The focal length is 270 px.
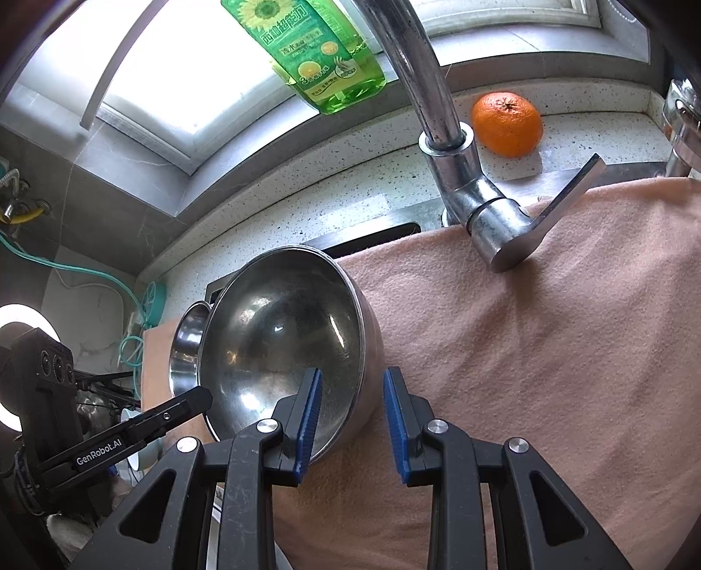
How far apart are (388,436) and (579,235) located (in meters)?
0.192

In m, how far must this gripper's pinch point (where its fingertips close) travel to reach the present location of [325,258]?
0.069

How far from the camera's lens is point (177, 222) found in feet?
1.311

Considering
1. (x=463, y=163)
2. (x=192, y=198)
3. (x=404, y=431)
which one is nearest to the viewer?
(x=404, y=431)

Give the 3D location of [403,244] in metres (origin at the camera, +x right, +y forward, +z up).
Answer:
(0.038, 0.201, 0.046)

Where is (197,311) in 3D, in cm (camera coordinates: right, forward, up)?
(-16.0, 24.8, -0.7)

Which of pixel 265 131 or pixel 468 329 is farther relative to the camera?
pixel 265 131

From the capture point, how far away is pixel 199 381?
17.3 centimetres

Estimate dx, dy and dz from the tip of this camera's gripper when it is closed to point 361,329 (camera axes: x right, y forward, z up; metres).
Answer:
(0.003, -0.005, 0.025)

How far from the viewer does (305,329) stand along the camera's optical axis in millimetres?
185

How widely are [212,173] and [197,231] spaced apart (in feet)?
0.372

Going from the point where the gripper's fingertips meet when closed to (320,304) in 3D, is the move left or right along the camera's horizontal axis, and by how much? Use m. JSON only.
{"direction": "left", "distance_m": 0.022}

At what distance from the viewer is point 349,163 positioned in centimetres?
30.4

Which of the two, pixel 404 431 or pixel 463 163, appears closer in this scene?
pixel 404 431

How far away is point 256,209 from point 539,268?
14.80 inches

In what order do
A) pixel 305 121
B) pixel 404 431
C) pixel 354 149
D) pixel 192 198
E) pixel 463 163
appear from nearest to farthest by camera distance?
pixel 404 431 < pixel 463 163 < pixel 305 121 < pixel 354 149 < pixel 192 198

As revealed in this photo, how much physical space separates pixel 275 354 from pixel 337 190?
0.217 metres

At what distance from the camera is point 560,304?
0.434ft

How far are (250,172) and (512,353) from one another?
1.187ft

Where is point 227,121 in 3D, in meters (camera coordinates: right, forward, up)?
(-0.201, 0.329, 0.294)

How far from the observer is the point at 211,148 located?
0.374 metres

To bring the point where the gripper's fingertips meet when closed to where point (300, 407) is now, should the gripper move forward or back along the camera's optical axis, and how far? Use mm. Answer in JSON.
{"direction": "back", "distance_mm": 40}

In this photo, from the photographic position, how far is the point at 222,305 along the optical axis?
0.631 ft

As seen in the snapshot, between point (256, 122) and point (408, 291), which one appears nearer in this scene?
point (408, 291)

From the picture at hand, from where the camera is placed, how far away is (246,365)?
0.194m

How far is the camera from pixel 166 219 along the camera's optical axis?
38.8 cm

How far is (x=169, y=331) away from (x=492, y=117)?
51.8cm
